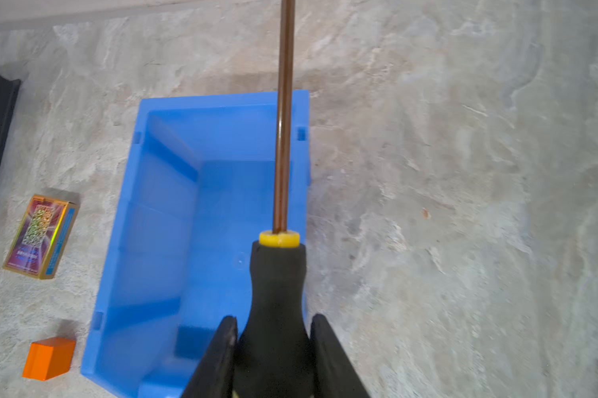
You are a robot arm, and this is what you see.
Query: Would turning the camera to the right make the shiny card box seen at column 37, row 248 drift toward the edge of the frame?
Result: Yes.
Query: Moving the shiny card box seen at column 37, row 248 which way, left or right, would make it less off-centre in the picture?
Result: Right.
